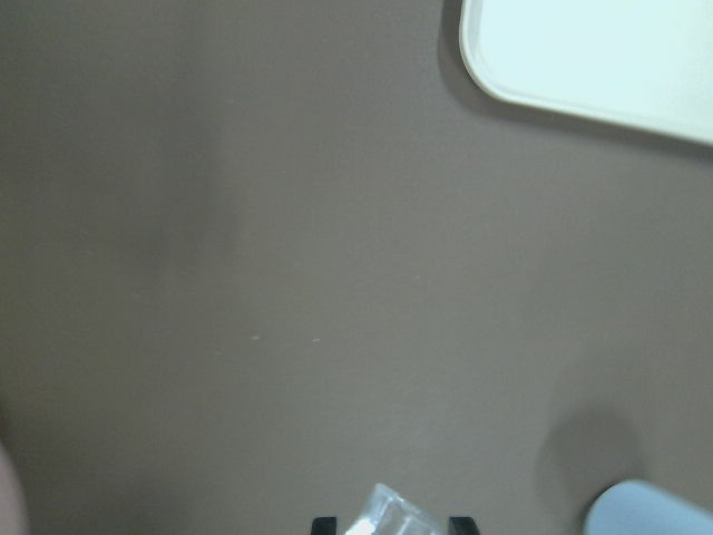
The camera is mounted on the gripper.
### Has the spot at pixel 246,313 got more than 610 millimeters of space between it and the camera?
nope

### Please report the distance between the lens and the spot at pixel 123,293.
Approximately 259 millimeters.

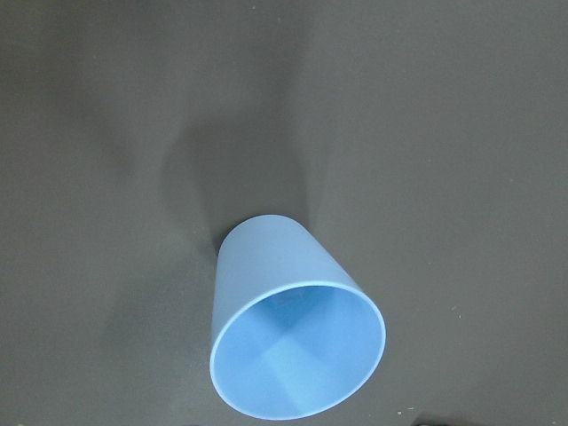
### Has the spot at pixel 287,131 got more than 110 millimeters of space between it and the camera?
yep

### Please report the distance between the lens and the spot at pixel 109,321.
Approximately 244 millimeters.

